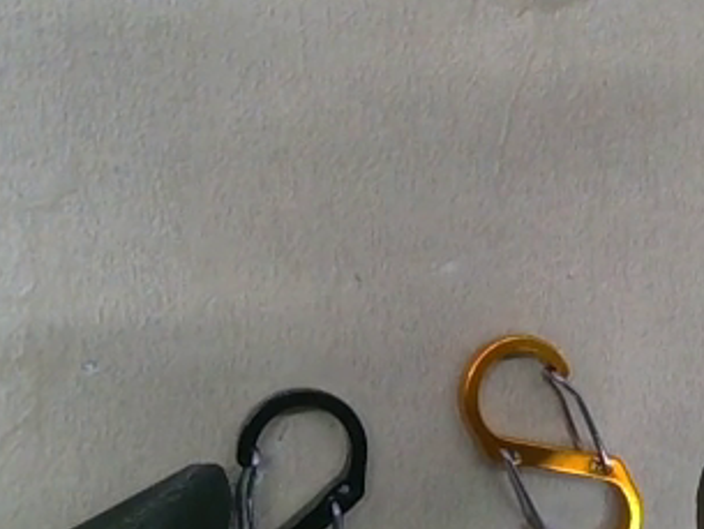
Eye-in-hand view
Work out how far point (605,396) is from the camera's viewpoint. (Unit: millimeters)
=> It's 171 mm away.
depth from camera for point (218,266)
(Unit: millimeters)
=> The camera is 157 mm from point (218,266).
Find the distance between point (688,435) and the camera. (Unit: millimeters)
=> It's roughly 175 mm from the lens.
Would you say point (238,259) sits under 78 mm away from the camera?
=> No
